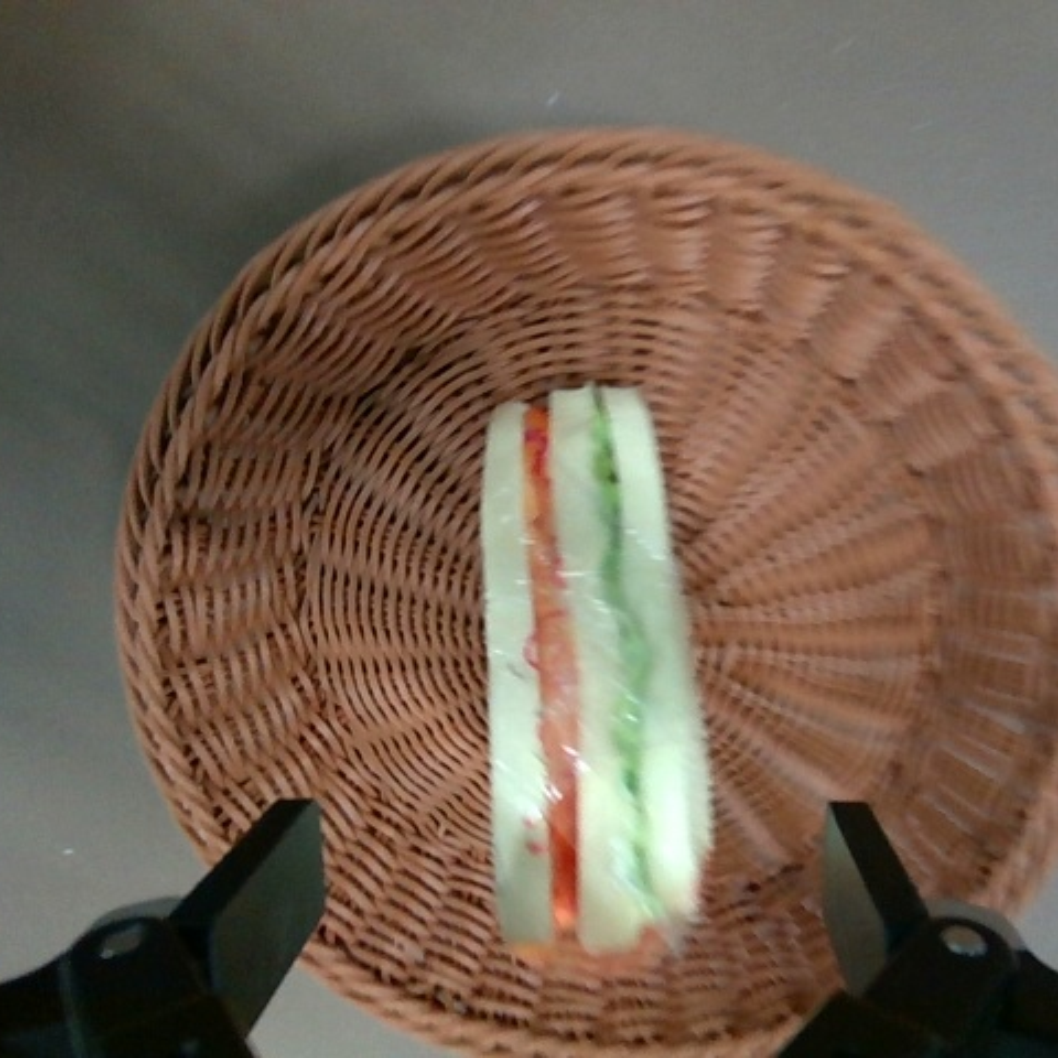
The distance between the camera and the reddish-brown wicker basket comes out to 274 mm.
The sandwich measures 52 mm across.
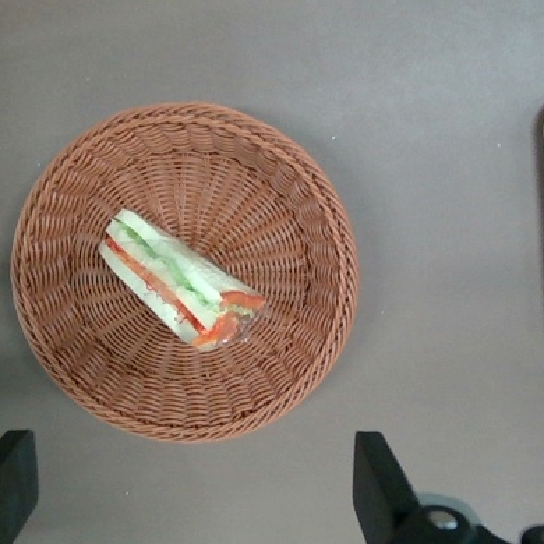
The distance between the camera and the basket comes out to 490 mm.
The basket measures 295 mm across.
